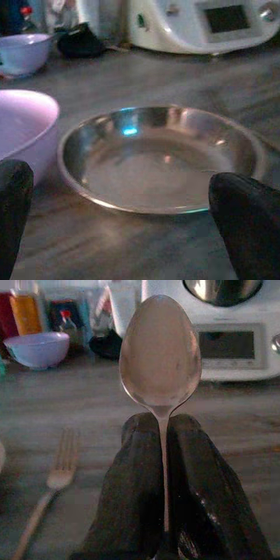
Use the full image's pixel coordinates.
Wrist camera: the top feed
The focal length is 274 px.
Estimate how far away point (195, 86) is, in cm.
40.1
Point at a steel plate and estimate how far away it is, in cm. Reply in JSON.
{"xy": [161, 157], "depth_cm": 24.7}
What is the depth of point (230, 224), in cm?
8.6
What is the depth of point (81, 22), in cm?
60.7
